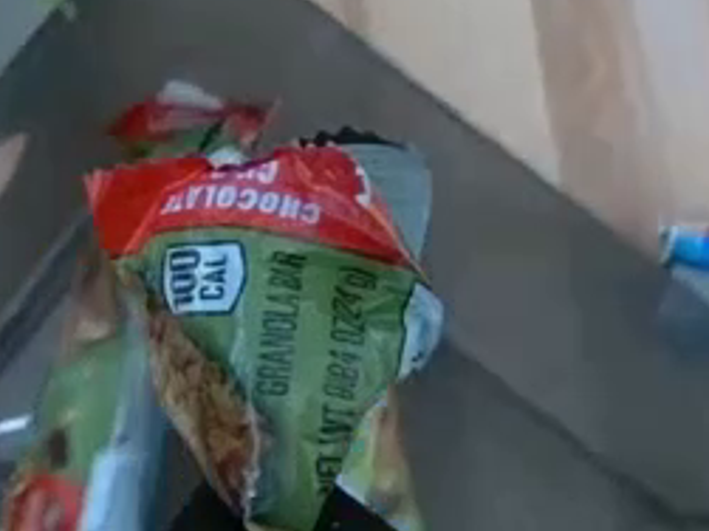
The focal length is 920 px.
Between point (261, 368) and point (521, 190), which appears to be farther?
point (521, 190)

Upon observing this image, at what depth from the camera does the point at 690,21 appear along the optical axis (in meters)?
0.26

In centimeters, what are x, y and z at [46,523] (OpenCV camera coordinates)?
(-5.9, 5.0, 16.6)

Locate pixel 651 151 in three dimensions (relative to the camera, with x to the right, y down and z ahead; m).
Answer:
(0.071, -0.027, 0.248)

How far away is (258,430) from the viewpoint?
85mm

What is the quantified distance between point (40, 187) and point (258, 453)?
14.6 centimetres

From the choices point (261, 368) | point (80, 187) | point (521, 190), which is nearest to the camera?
point (261, 368)

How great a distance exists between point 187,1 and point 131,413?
0.11m

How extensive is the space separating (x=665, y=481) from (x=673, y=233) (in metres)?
0.06

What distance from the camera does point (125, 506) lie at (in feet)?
0.55

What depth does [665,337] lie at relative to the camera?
24.0cm

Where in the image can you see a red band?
(213, 196)

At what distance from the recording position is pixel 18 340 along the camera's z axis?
0.663 ft

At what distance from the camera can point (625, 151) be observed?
0.25 meters

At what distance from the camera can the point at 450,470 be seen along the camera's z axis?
0.22m

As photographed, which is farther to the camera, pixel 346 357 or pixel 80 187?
pixel 80 187

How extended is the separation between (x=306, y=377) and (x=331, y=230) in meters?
0.01

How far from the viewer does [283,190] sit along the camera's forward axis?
0.09m
